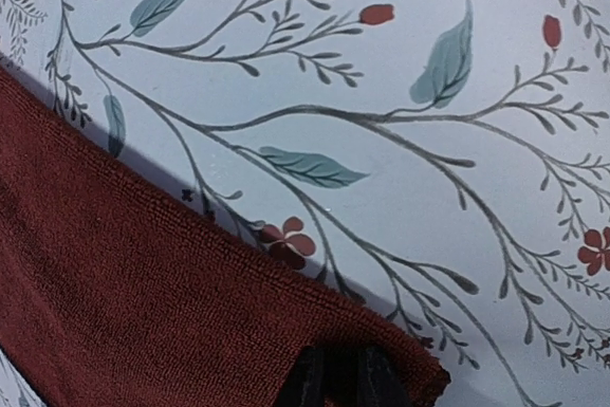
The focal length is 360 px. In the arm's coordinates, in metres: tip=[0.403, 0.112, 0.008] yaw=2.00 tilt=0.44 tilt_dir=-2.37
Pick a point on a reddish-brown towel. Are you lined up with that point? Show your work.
Reddish-brown towel: pixel (145, 321)
Where the gripper would land: (342, 353)
Error right in the image ≈ -0.066 m
Error up in the image ≈ 0.004 m
Image right, in the arm's axes = (cos(yaw), sin(yaw)) = (cos(2.00), sin(2.00)) = (-0.416, 0.909)
Image up, in the arm's axes = (-sin(yaw), cos(yaw)) = (-0.909, -0.416)
Move = error right × image right + error up × image up = -0.066 × (-0.416, 0.909) + 0.004 × (-0.909, -0.416) = (0.024, -0.062) m
Goal = tip + move = (0.403, 0.112) + (0.024, -0.062) = (0.427, 0.050) m
Length of the move = √(0.024² + (-0.062)²) = 0.066 m
Lined up (within 0.02 m)? 0.066 ≥ 0.02, so no
